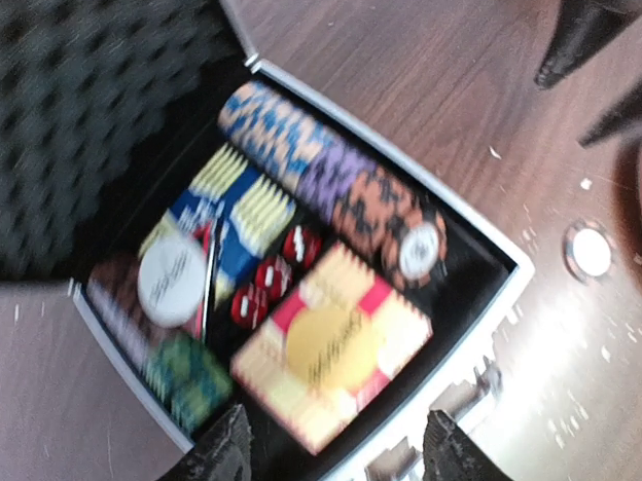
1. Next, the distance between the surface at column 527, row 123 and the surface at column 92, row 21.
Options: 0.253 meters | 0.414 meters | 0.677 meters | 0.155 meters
0.253 meters
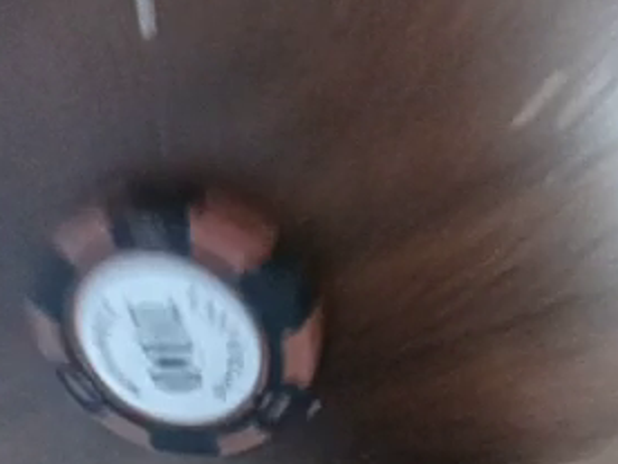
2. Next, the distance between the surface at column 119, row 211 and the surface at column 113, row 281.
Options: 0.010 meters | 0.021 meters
0.010 meters
